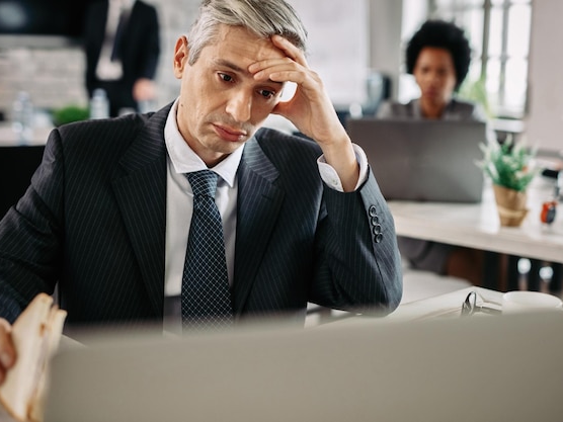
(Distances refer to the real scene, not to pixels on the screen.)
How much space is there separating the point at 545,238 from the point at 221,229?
100 cm

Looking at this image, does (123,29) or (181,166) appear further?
(123,29)

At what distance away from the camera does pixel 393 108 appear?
3.13 m

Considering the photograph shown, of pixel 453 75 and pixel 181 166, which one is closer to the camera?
pixel 181 166

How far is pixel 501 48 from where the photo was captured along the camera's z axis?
612cm

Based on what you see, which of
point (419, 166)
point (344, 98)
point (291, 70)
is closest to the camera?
point (291, 70)

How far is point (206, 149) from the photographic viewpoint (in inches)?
54.3

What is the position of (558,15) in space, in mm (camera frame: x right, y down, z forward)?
(1880, -1327, 5245)

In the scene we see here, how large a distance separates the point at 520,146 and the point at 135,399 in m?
1.84

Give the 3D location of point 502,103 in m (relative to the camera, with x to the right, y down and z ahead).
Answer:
(1.74, -0.84, 6.08)

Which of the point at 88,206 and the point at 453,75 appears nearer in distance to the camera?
the point at 88,206

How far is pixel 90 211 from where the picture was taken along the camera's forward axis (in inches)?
52.9

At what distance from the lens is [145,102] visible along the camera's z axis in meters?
5.38

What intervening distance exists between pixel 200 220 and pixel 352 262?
0.28 meters

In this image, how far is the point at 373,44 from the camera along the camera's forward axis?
23.0 feet

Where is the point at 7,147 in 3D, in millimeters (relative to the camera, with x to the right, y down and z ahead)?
(-657, -153, 1866)

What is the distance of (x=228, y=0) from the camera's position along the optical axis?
1293mm

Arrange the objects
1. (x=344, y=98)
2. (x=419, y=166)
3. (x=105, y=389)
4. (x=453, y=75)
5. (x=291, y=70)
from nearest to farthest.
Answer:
(x=105, y=389)
(x=291, y=70)
(x=419, y=166)
(x=453, y=75)
(x=344, y=98)

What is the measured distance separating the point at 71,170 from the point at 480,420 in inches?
36.5

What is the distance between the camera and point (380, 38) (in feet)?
22.7

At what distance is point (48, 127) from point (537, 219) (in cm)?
284

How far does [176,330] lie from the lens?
138 centimetres

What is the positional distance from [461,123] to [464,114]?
2.54 feet
